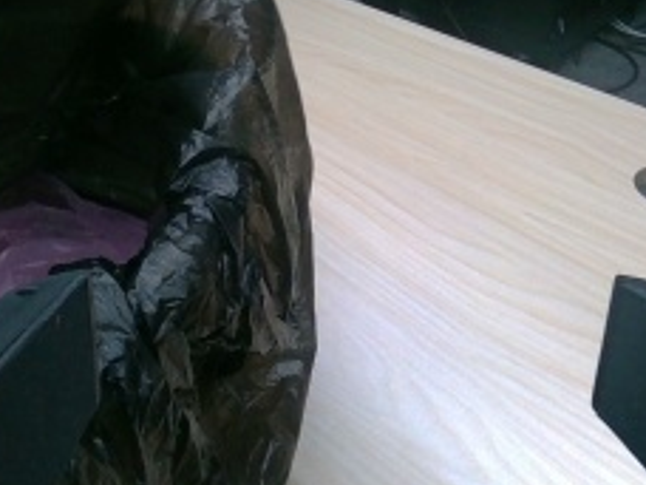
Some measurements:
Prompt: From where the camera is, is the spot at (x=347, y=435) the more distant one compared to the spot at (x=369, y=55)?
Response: No.

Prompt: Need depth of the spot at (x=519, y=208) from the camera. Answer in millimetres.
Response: 458 millimeters.

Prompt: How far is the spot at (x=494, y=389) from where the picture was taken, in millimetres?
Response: 354 millimeters.

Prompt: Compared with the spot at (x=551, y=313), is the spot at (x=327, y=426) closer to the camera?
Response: Yes.

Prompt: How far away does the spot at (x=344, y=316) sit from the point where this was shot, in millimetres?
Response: 391 millimeters.

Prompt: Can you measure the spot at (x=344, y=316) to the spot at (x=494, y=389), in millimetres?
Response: 99 millimeters.

